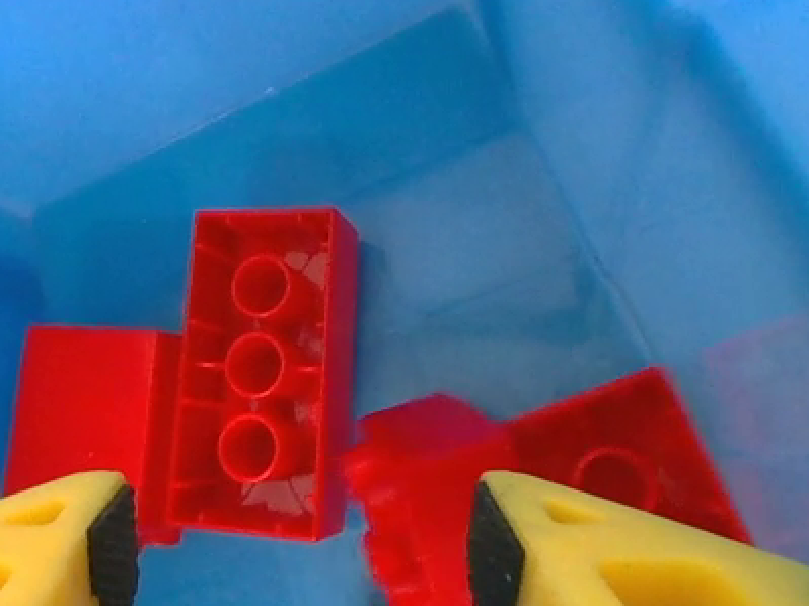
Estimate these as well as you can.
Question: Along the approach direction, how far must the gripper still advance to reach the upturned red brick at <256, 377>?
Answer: 2.3 in

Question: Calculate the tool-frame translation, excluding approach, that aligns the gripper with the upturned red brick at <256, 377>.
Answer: left: 0.4 in and down: 1.1 in

